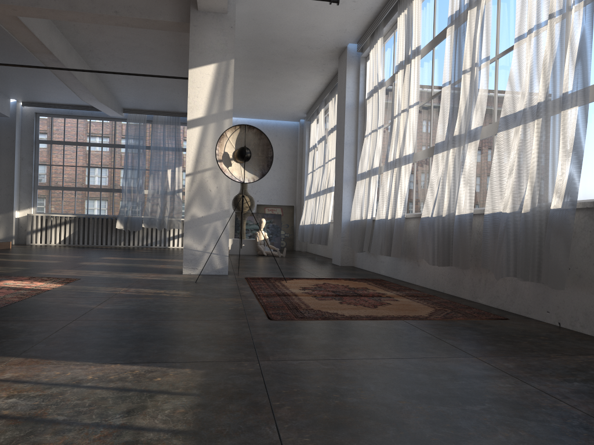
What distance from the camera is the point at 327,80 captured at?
37.5ft

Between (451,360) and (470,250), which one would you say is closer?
(451,360)

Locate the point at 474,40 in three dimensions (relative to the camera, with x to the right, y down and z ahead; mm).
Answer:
(1508, -1876, 4975)

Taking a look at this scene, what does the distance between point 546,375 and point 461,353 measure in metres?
0.47

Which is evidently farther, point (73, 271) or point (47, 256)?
point (47, 256)

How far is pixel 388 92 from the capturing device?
313 inches

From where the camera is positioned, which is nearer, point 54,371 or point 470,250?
point 54,371

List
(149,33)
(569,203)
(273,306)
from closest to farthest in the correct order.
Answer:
(569,203), (273,306), (149,33)

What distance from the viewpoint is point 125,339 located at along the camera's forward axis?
9.13ft

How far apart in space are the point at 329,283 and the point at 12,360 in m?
4.02

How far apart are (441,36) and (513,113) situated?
2.32 meters

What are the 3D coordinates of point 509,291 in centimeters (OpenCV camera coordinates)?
(158, 48, 425)

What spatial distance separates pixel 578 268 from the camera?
3.44m

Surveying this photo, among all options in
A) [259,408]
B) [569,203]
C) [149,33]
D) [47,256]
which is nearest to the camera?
[259,408]

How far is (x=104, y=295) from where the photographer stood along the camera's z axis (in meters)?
4.52

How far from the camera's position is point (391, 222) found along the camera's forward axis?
6.65 meters

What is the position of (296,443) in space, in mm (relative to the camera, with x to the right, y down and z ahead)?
(-64, 612, 1496)

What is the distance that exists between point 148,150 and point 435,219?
11919 millimetres

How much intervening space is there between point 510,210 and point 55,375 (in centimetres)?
319

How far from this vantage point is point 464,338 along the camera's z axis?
3104mm

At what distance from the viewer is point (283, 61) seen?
10.2 metres

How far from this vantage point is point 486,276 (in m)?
4.63

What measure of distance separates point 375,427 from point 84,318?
8.04 ft
